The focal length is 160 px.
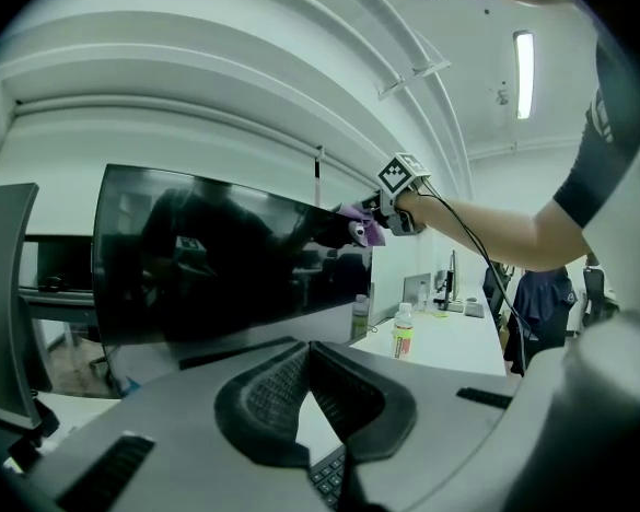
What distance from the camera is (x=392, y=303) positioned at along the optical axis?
1502 millimetres

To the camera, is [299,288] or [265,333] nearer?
[265,333]

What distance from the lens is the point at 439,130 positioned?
1361 mm

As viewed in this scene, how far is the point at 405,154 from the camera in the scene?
0.949ft

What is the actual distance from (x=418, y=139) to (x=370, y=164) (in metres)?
0.714

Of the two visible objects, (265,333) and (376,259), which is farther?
(376,259)

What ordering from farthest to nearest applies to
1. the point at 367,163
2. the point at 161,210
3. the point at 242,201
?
the point at 367,163
the point at 242,201
the point at 161,210

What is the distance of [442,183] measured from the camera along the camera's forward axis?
6.594ft

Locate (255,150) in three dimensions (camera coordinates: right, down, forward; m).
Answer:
(-0.310, -0.523, 0.702)

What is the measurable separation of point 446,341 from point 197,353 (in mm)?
915

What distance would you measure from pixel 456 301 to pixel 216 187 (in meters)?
1.708

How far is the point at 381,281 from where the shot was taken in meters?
1.367

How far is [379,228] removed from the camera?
428mm

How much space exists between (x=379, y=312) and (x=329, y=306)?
3.652 feet

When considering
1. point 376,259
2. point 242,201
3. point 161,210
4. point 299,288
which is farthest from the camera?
point 376,259

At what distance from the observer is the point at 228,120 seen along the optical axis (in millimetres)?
585

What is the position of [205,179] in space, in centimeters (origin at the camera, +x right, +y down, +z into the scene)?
(-17.4, -11.9, 20.9)

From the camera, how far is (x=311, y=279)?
0.357 meters

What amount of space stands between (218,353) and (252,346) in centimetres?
6.1

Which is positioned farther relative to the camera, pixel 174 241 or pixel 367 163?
pixel 367 163

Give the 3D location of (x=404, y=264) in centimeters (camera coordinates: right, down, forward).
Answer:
(92.9, 8.6, 172.7)

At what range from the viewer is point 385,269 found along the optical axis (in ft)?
4.684

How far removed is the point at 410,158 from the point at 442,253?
2.669 m
